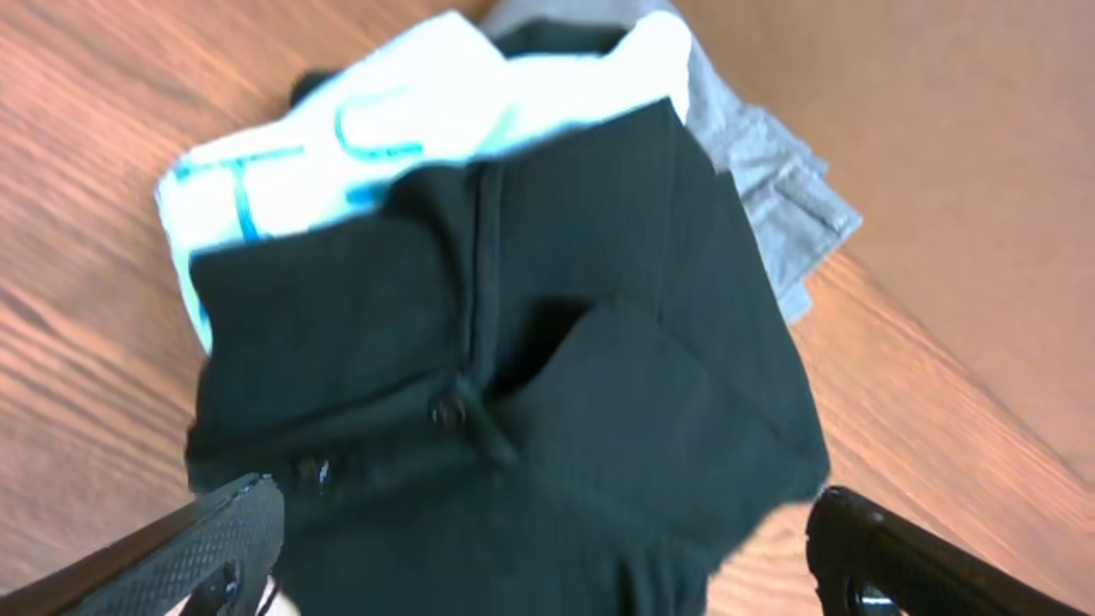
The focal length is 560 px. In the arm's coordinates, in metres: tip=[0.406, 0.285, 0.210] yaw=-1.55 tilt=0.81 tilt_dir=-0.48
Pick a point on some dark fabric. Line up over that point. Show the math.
Dark fabric: at (503, 377)
Where the gripper would land: (416, 477)
Offset right in the picture ≈ 0.023 m
Offset up in the picture ≈ 0.031 m
Picture right, in the arm's axes = (cos(yaw), sin(yaw)) = (cos(-1.55), sin(-1.55)) = (0.021, -1.000)
Picture up, in the arm's axes = (-sin(yaw), cos(yaw)) = (1.000, 0.021)
Move = offset right × picture right + offset up × picture up = 0.023 × (0.021, -1.000) + 0.031 × (1.000, 0.021) = (0.031, -0.022) m
New position = tip + move = (0.406, 0.285) + (0.031, -0.022) = (0.437, 0.263) m
Length of the move = √(0.031² + (-0.022)²) = 0.038 m
Already lined up (within 0.02 m)? 0.038 ≥ 0.02, so no
